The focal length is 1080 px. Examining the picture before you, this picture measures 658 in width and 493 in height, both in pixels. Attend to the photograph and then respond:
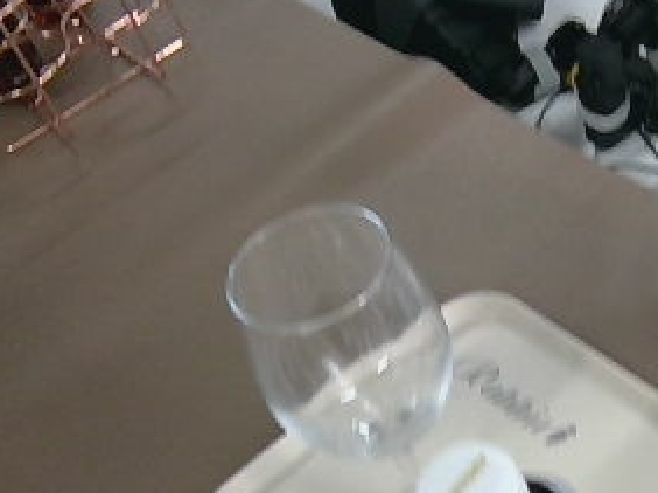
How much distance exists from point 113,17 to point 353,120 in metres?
0.376

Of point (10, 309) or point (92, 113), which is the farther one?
point (92, 113)

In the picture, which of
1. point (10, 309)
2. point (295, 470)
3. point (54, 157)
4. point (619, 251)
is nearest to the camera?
point (295, 470)

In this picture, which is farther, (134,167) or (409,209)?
(134,167)

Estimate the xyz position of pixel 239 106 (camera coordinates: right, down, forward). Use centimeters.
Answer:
(-7.3, -11.6, 93.6)

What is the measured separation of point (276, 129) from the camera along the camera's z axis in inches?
35.06

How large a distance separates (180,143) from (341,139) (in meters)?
0.144

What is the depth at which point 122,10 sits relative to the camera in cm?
114.2

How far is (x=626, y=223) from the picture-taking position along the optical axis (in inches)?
26.86

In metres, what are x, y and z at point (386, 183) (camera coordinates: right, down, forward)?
(0.042, -0.046, 0.791)

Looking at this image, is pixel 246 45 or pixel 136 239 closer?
pixel 136 239

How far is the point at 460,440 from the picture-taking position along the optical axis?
0.589 m

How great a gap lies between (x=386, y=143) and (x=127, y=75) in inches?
12.23

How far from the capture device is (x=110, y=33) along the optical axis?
1085 mm

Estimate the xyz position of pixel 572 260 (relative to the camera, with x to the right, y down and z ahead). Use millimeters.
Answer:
(153, 8, 669)

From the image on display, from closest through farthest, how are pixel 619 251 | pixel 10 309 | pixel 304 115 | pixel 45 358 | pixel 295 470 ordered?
pixel 295 470 → pixel 619 251 → pixel 45 358 → pixel 10 309 → pixel 304 115

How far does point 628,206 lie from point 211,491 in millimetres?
319

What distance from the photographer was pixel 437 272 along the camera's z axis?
70.2 centimetres

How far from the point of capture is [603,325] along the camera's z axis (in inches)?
24.42

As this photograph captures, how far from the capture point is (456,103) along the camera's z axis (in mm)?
844

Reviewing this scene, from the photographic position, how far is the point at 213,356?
0.707 m

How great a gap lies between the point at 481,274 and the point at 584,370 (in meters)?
0.115

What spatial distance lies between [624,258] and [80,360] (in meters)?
0.364
